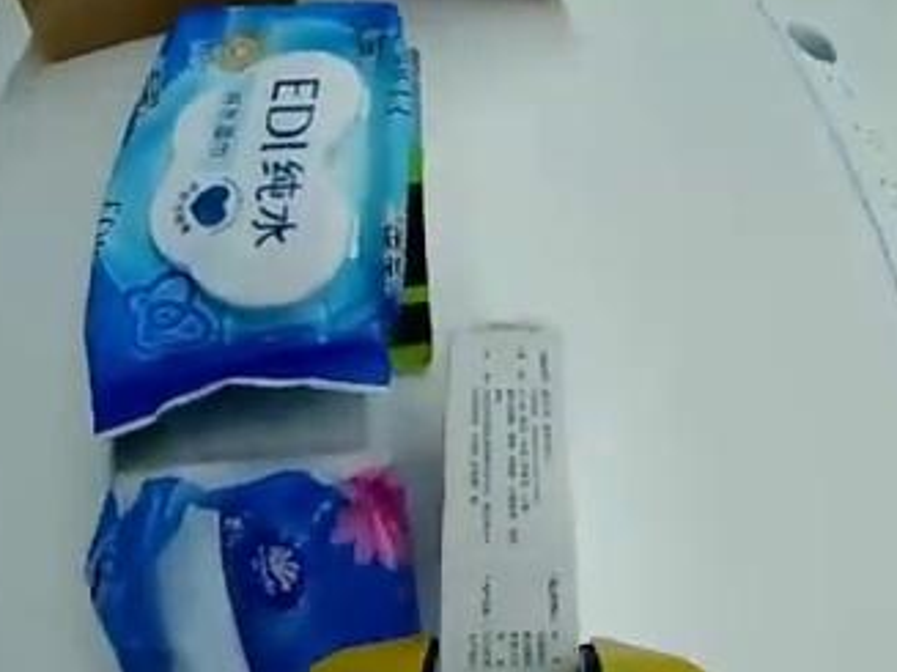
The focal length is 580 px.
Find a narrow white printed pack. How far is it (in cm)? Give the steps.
Position in the image: (508, 544)
Opposite edges: (442, 586), (574, 584)
Span in pixels = √((574 − 442)² + (586 − 584)²) = 132 px
Physical span ≈ 2.7 cm
Depth = focal length × physical span / span in pixels = 580 × 2.7 / 132 = 11.9 cm
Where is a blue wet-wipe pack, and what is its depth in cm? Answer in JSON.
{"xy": [253, 215], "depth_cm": 17.1}
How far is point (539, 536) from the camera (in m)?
0.118
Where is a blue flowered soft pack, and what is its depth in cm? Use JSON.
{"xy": [253, 599], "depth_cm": 11.6}
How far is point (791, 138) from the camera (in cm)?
27.6
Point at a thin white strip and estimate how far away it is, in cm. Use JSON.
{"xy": [870, 187], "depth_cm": 27.8}
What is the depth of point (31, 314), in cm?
17.8
